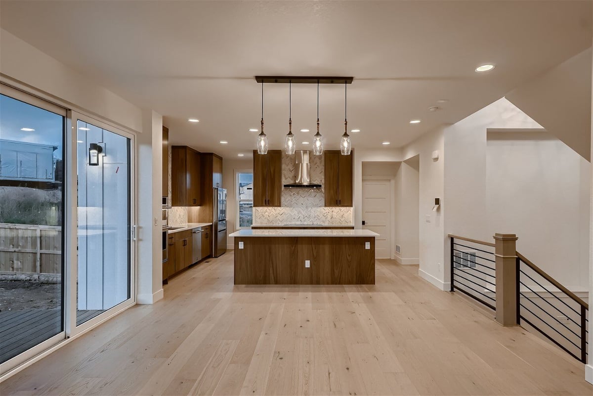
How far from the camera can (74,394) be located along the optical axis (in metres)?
2.15

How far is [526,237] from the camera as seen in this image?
5.59m

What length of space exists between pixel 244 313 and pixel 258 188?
154 inches

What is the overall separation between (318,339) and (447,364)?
1148 millimetres

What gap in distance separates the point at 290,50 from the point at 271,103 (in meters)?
1.39

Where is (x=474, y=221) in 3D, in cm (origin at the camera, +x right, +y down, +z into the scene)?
(287, 38, 495)

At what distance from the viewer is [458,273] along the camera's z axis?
17.0 ft

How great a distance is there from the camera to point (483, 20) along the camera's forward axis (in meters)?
2.09

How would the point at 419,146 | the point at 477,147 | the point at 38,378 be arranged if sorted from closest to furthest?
the point at 38,378, the point at 477,147, the point at 419,146

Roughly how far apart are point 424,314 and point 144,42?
4.07 metres

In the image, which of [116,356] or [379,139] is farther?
[379,139]

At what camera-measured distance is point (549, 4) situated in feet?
6.31

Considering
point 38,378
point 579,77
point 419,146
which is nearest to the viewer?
point 38,378

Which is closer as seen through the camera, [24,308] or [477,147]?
[24,308]

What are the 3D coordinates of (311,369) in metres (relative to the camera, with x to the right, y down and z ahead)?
(0.12, 1.39, 2.47)

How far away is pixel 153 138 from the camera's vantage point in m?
4.21

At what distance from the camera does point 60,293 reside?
2.96 meters

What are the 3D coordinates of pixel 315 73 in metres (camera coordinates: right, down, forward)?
(0.19, -1.21, 2.98)

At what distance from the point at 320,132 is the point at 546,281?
4904 millimetres

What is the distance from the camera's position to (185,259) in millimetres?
6062

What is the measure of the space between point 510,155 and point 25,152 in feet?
22.7

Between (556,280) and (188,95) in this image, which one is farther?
(556,280)

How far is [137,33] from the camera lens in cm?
228
